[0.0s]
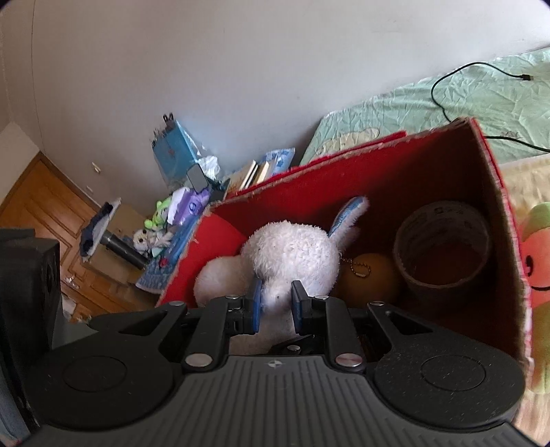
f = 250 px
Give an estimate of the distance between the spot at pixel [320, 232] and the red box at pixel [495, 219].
approximately 11.4 centimeters

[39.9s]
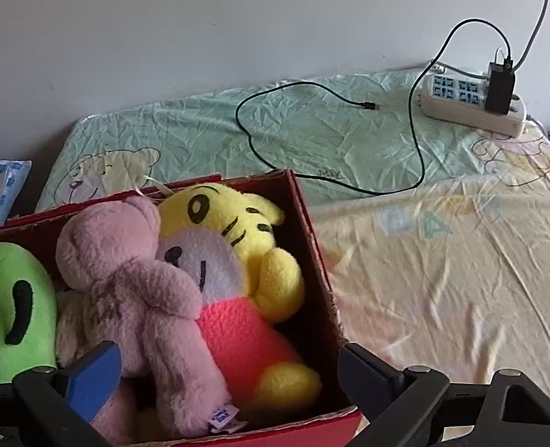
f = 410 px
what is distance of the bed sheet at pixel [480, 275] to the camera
approximately 38.3 centimeters

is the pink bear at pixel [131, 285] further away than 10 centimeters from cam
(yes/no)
yes

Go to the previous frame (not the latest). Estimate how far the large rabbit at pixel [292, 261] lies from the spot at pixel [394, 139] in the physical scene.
approximately 11.2 centimeters

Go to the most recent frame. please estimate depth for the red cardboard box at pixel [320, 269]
approximately 24.3 centimeters

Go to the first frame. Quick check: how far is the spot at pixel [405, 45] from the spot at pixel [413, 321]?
approximately 53.9 centimeters

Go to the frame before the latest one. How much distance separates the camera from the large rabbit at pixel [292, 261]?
approximately 14.4 centimeters

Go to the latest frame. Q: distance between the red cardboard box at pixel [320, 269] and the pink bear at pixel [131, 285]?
approximately 10.9 centimeters

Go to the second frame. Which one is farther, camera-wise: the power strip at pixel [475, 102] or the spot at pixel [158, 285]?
the power strip at pixel [475, 102]

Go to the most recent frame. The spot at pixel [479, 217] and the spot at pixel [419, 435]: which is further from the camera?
the spot at pixel [479, 217]

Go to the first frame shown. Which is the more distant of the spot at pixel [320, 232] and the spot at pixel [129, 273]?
the spot at pixel [129, 273]

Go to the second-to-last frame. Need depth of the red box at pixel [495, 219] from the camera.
approximately 11.1 centimeters

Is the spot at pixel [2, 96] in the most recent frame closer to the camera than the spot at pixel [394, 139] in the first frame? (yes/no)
no

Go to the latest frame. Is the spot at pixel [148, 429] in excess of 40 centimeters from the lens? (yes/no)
no

